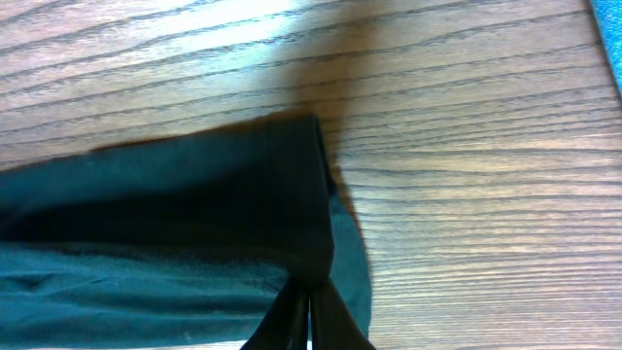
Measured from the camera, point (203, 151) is 153 millimetres away.
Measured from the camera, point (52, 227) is 183 millimetres away.
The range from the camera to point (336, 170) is 157 millimetres.
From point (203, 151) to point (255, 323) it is 131 millimetres.
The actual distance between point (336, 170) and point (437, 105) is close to 55 millimetres.
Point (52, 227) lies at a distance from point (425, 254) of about 218 millimetres.
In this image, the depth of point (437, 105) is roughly 138 millimetres.
